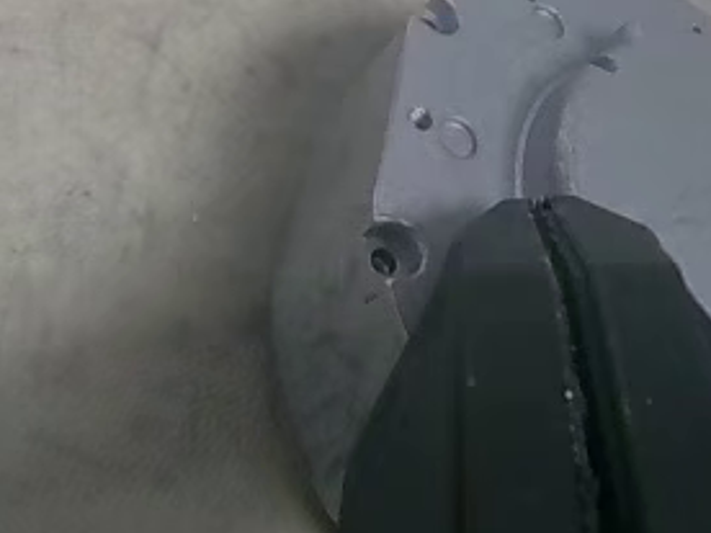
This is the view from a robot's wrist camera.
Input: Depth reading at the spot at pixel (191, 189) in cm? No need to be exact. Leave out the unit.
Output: 13
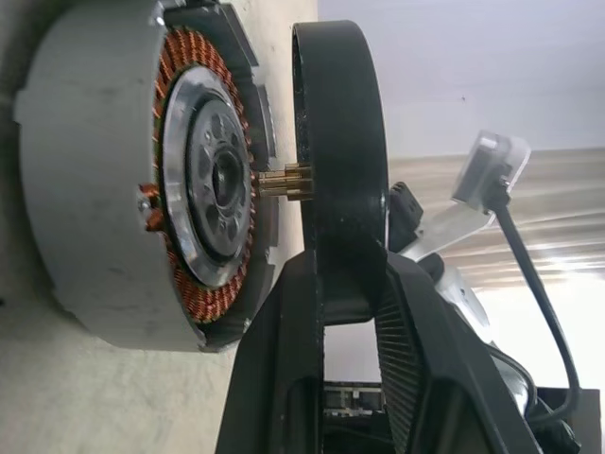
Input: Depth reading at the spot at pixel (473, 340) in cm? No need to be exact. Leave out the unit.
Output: 7
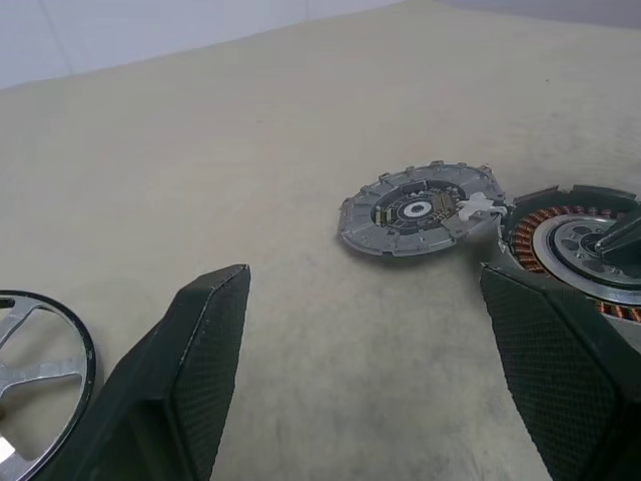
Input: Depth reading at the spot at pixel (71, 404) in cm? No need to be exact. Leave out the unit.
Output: 16
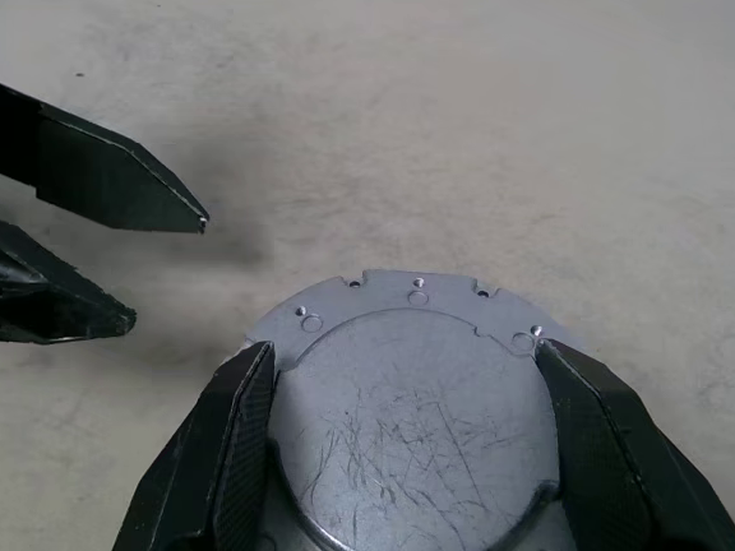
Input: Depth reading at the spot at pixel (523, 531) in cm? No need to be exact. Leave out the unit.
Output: 8
